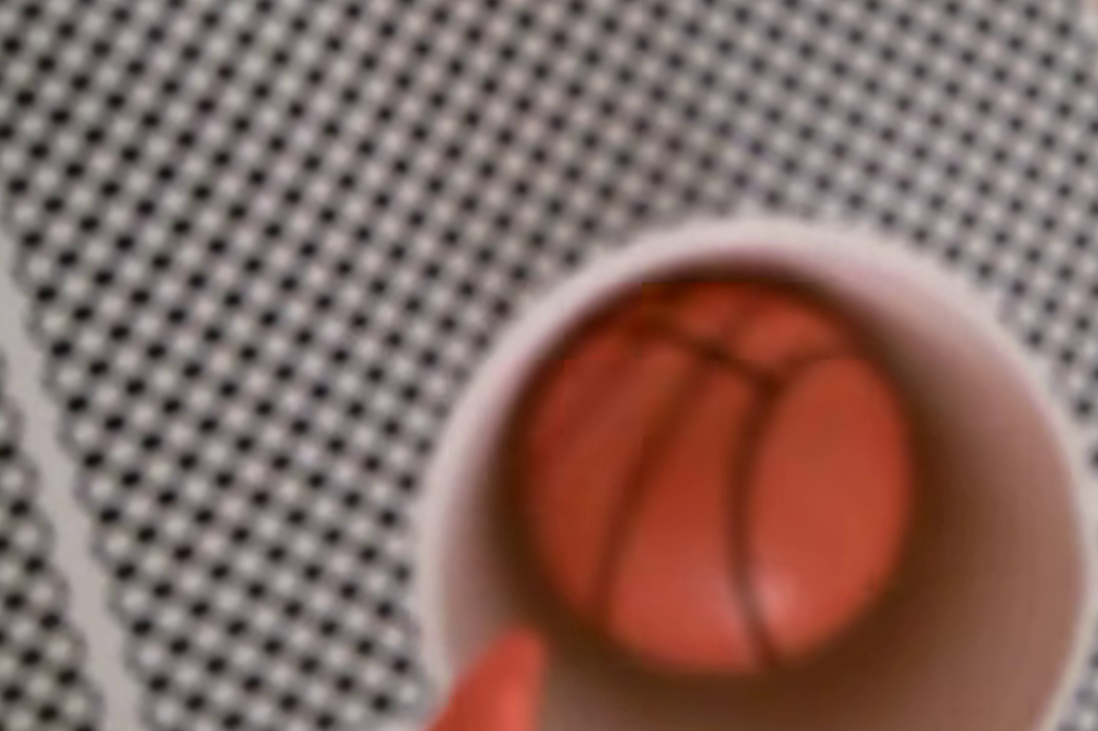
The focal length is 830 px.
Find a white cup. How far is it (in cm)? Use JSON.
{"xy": [927, 712], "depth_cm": 12.3}
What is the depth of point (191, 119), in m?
0.20
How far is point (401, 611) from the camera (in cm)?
19.9
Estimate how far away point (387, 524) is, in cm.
20.2
